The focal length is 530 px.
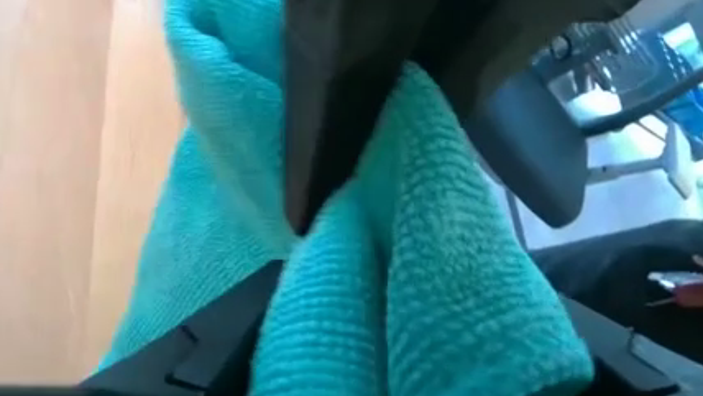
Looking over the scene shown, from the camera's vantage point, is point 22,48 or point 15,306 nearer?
point 15,306

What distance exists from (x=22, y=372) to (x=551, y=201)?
1.38 meters

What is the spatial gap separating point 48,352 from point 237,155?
0.18 m

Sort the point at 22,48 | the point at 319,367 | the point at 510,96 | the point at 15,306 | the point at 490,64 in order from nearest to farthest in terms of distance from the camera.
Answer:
the point at 319,367, the point at 490,64, the point at 15,306, the point at 22,48, the point at 510,96

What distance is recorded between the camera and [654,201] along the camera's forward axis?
1527mm

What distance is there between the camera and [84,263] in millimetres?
267

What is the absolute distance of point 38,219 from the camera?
0.852 feet

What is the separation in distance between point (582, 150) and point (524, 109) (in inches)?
12.14

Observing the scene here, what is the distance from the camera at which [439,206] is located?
7.5cm

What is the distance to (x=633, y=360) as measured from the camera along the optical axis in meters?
0.07

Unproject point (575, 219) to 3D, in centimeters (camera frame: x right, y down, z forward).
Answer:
(61.6, 5.9, 147.5)

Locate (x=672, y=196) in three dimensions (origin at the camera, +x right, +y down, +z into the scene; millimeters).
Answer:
(897, -5, 1496)

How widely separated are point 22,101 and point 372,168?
25.9cm

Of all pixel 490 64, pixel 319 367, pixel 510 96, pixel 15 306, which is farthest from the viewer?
pixel 510 96

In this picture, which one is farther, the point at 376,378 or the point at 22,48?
the point at 22,48

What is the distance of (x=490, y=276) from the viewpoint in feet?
0.23

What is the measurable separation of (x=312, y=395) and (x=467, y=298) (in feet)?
0.08

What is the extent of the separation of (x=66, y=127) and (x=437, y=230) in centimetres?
27.5

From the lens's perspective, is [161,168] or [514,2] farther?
[161,168]

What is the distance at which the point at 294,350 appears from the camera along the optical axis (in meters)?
0.07

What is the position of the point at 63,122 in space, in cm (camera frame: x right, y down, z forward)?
(-15.8, -4.1, 28.6)

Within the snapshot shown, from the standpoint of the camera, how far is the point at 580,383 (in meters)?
0.06

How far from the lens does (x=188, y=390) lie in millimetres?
57
